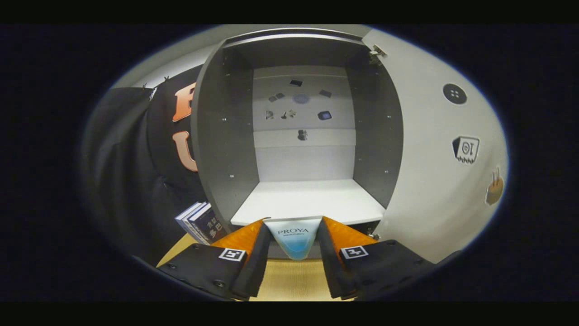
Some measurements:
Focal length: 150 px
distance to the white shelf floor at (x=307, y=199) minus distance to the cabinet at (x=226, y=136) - 10cm
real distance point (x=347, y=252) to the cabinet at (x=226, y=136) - 34cm
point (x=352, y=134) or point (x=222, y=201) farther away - Point (x=352, y=134)
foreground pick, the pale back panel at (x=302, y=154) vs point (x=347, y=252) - Point (x=347, y=252)
